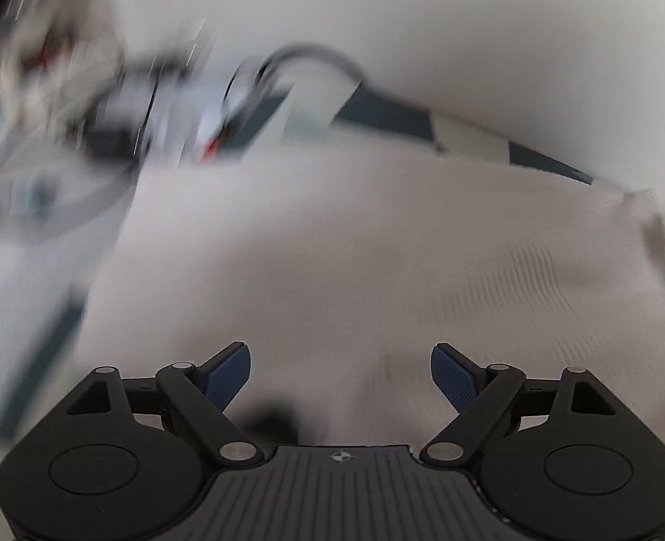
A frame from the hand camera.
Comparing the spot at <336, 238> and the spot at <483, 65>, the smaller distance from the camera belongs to the spot at <336, 238>.
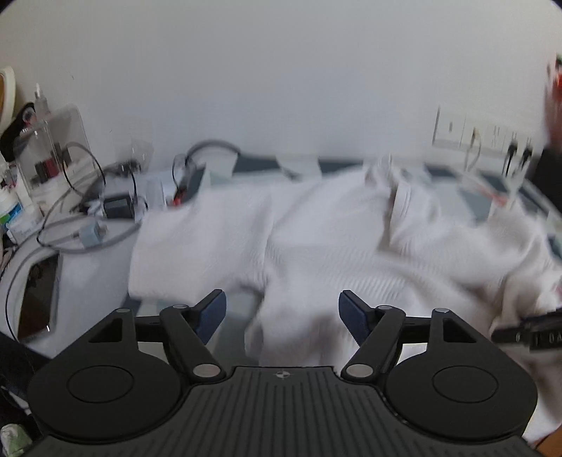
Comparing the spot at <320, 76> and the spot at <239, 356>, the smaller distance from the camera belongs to the spot at <239, 356>.
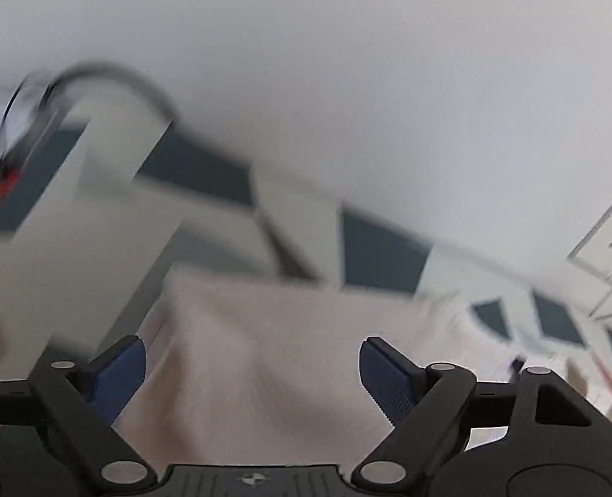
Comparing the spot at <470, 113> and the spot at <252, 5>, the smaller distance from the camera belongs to the spot at <252, 5>.
